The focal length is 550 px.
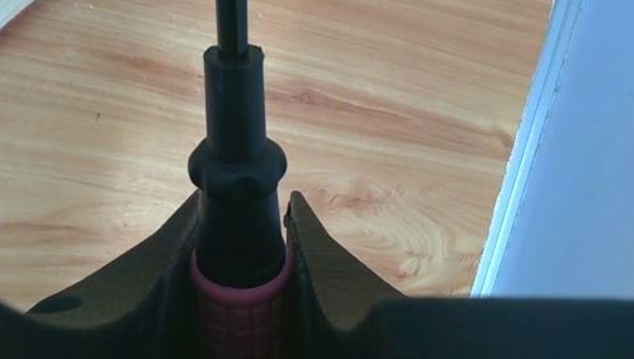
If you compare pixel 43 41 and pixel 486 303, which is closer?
pixel 486 303

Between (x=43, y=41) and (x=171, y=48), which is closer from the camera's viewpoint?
(x=43, y=41)

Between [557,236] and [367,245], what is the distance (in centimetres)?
14.4

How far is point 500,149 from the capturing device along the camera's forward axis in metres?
0.357

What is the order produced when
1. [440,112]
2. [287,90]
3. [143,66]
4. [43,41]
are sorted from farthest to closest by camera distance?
[440,112] → [287,90] → [143,66] → [43,41]

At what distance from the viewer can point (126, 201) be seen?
0.281 meters

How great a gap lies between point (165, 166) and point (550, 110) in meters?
0.255

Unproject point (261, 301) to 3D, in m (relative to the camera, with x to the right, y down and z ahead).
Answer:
(-0.010, 0.022, 0.103)

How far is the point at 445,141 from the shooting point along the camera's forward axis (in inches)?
13.43

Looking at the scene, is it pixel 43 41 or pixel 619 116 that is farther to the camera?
pixel 619 116

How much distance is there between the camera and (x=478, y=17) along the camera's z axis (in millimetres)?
325

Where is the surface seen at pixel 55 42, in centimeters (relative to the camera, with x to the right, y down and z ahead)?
(-12.5, -6.5, 24.6)

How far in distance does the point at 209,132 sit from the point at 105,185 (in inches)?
7.87

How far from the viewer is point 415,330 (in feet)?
0.113

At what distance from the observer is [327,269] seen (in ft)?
0.303

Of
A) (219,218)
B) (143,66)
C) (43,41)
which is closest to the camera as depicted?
(219,218)

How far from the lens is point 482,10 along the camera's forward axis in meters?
0.325

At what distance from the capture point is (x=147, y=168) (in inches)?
11.02

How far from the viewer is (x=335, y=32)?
29.6 cm

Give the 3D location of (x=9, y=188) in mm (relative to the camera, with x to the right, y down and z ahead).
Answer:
(-152, 5, 258)

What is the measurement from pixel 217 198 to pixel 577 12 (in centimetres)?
34.8

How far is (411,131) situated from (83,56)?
0.189 metres

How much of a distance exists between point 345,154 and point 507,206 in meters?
0.127
